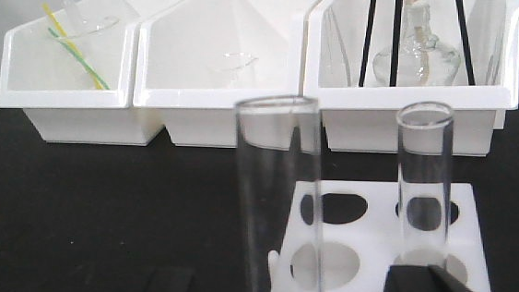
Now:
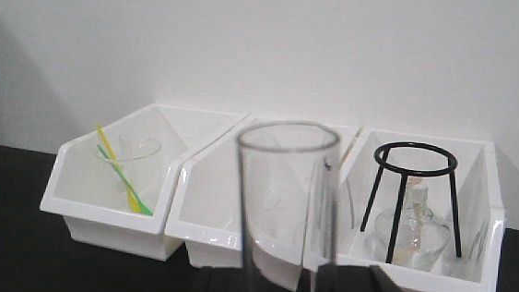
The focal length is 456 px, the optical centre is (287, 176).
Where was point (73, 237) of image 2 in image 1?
[44, 138]
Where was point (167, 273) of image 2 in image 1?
[148, 154]
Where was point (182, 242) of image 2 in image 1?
[161, 124]
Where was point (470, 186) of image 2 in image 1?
[480, 8]
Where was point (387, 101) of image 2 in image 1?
out of view
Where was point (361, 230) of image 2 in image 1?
[360, 85]
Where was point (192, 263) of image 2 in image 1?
[174, 141]
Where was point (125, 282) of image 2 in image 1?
[104, 168]
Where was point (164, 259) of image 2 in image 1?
[144, 143]
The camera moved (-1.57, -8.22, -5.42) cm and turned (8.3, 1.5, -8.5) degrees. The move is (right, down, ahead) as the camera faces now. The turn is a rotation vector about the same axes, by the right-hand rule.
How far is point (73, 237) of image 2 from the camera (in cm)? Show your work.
Same point in image 1: (44, 138)
Lens distortion: small
Without the rotation = (44, 138) rotated by (-8.3, -1.5, 8.5) degrees = (34, 167)
Parallax in y = 167 - 237 = -70 px
Pixels from centre = 167 - 176 = -9 px
Depth = (focal length × move down - pixels from centre × move ahead) / parallax = (456 × (-8.22) - (-9) × (-5.42)) / (-70) = (-3748.32 - 48.78) / (-70) = -3797.1 / (-70) = 54.2 cm
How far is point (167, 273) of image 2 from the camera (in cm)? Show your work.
Same point in image 1: (148, 154)
Lens distortion: small
Without the rotation = (148, 154) rotated by (-8.3, -1.5, 8.5) degrees = (135, 199)
Parallax in y = 199 - 273 = -74 px
Pixels from centre = 199 - 176 = 23 px
Depth = (focal length × move down - pixels from centre × move ahead) / parallax = (456 × (-8.22) - 23 × (-5.42)) / (-74) = (-3748.32 - (-124.66)) / (-74) = -3623.66 / (-74) = 49.0 cm
